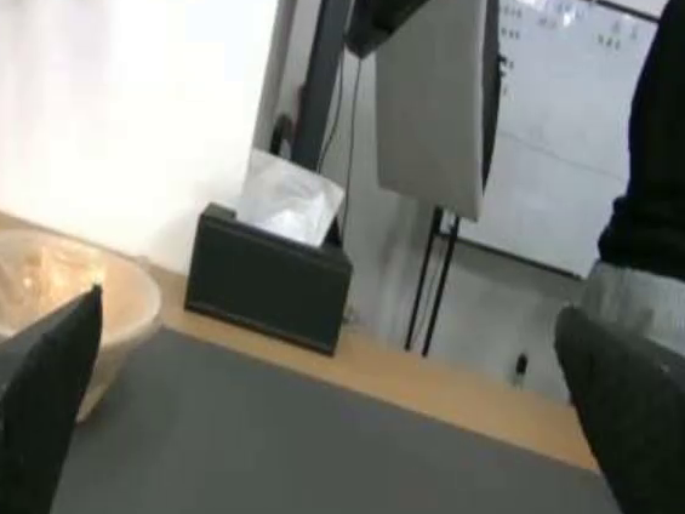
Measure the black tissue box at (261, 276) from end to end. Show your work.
Real size ≈ 19.1 cm
Edge pixels: (193, 254), (345, 303)
Size in pixels = √((345 − 193)² + (303 − 254)²) = 160 px
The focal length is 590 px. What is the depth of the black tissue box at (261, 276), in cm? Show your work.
Depth = focal length × real size ÷ size in pixels = 590 × 19.1 ÷ 160 = 70.4 cm
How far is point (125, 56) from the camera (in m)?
0.824
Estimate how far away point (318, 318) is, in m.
0.726
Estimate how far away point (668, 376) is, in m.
0.094
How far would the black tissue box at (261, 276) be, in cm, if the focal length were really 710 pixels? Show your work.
Depth = focal length × real size ÷ size in pixels = 710 × 19.1 ÷ 160 = 84.8 cm
